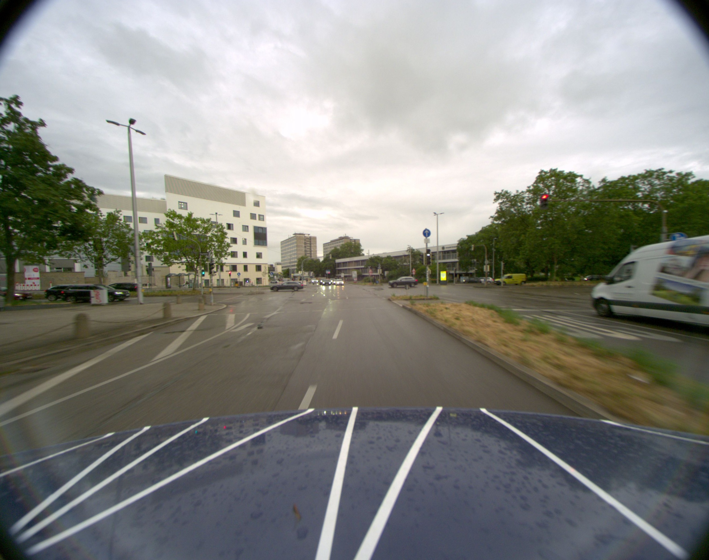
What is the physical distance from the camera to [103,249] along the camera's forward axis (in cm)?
2772

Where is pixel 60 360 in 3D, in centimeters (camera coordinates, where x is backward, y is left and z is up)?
(-569, 676, -178)

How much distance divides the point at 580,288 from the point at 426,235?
27.4 m

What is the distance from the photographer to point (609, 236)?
91.5ft

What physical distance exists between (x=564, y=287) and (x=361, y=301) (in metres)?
29.6

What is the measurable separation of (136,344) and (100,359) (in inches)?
59.8

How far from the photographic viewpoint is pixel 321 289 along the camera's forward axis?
37901mm

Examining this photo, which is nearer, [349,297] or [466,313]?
[466,313]

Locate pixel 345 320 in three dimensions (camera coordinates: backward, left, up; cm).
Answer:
(-1022, 41, -156)

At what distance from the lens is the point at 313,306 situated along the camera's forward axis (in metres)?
15.6

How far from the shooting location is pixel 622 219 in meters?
28.8

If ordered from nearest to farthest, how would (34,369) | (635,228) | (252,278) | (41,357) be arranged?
(34,369)
(41,357)
(635,228)
(252,278)

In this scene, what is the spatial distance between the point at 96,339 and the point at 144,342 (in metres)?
1.29

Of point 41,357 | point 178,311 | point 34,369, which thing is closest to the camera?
point 34,369

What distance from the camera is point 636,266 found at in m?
8.18

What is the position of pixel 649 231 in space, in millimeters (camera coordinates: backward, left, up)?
(-30786, -36335, 6317)

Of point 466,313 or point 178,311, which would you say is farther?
point 178,311

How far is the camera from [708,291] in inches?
243

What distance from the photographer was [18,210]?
48.6 ft

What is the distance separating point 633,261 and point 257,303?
20.3 meters

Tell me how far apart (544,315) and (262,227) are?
7434 centimetres

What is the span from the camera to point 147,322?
405 inches
